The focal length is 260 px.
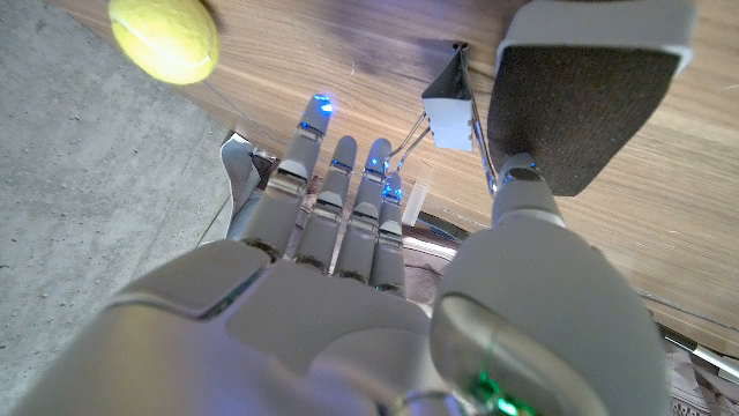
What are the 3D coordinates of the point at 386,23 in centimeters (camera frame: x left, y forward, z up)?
(-0.7, 14.3, 10.0)

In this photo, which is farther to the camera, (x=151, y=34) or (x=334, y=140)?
(x=334, y=140)

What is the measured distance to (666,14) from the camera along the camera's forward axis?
0.079 meters

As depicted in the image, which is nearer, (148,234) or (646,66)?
(646,66)

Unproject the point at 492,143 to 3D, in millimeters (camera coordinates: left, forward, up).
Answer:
(-64, 139, 36)

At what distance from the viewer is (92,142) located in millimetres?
493

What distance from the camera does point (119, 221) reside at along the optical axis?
1.914ft

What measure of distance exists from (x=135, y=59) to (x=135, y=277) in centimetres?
69.7

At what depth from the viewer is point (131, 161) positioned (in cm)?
56.1

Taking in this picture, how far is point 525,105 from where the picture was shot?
11.1 centimetres

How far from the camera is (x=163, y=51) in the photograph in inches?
7.19

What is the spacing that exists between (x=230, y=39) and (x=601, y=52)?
0.282 metres

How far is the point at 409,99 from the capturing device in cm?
20.2

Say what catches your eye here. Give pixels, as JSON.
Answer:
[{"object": "clamp", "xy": [448, 116]}]

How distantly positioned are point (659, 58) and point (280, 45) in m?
0.230

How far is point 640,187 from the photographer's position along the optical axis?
0.176 m

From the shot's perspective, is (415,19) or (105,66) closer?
(415,19)

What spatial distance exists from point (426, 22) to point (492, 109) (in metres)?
0.054
